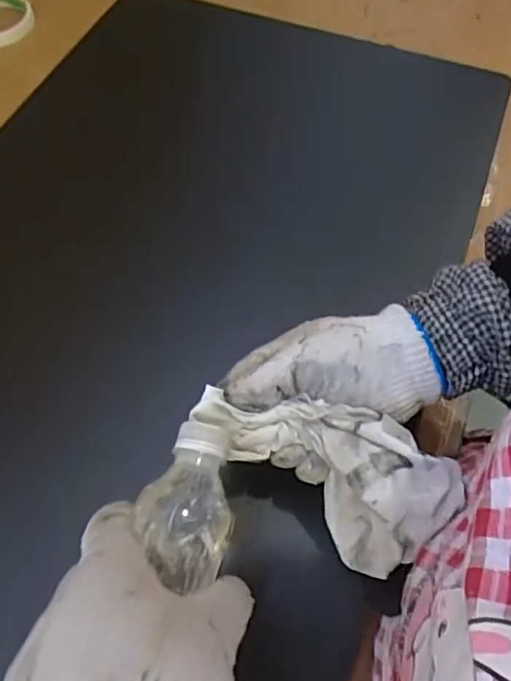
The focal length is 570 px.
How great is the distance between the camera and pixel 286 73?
73.2 cm

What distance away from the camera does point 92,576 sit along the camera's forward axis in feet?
0.888

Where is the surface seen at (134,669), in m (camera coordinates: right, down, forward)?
(-0.047, 0.127, 0.235)

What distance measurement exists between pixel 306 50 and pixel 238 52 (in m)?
0.097

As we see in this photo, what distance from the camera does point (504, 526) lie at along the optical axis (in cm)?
19.7

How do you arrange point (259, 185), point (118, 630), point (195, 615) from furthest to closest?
point (259, 185) > point (195, 615) > point (118, 630)

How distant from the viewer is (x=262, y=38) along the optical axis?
71.0 cm

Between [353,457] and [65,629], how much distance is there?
16.9cm

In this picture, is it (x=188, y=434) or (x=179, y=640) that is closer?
(x=179, y=640)

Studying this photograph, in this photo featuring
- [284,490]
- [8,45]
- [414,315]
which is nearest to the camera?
[414,315]

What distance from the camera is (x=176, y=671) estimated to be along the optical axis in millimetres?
237

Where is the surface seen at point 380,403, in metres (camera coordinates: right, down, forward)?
(0.078, 0.038, 0.354)

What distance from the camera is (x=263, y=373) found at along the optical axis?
35.1 cm

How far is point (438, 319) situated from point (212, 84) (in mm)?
579

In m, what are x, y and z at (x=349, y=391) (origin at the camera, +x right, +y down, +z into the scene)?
(0.057, 0.030, 0.345)

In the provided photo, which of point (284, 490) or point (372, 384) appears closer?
point (372, 384)

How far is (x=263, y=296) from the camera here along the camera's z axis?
0.973 m

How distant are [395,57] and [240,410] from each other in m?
0.533

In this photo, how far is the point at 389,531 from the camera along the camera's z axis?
33.5 cm

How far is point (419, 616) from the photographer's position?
267 millimetres

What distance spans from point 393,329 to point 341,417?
63 millimetres

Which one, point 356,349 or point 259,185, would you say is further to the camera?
point 259,185

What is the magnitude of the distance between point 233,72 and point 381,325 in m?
0.549
